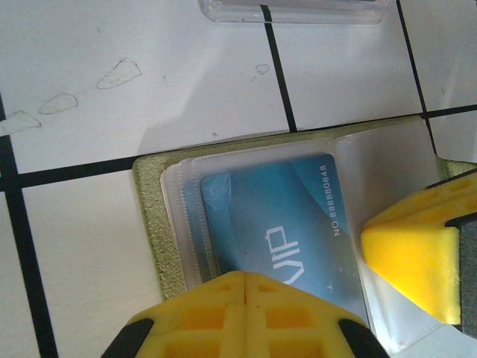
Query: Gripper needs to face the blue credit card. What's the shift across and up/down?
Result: 0.013 metres right, 0.014 metres up
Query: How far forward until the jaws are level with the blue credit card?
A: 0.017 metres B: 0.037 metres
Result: A
